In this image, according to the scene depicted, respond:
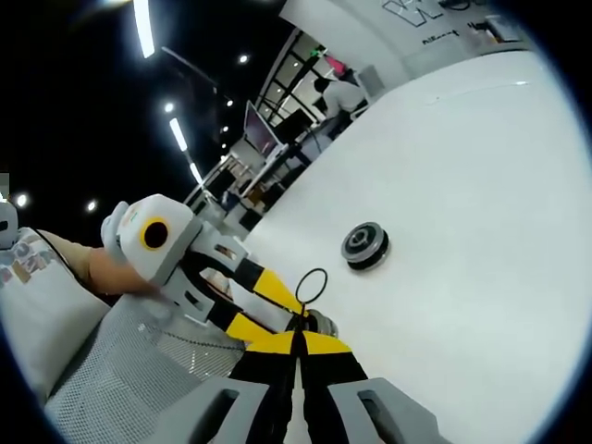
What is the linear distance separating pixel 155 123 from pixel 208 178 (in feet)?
7.606

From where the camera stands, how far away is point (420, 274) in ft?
0.372

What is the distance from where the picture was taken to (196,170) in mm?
3745

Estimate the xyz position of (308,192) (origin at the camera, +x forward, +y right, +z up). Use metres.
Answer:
(0.447, 0.024, 0.100)

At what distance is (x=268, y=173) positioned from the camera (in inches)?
28.60

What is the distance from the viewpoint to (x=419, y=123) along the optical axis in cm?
26.5

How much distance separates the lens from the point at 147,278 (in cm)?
13.0

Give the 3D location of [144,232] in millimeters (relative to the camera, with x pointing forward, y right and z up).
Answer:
(120, -122, 2)

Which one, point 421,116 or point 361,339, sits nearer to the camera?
point 361,339

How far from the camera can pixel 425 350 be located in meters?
0.076

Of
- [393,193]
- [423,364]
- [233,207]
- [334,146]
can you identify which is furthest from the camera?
[233,207]

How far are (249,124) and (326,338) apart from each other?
905 millimetres

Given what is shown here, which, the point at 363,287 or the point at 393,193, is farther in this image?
the point at 393,193

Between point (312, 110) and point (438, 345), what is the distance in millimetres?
3966

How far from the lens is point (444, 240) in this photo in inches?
4.44

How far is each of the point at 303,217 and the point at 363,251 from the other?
0.710 ft

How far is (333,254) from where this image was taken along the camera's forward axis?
209 mm
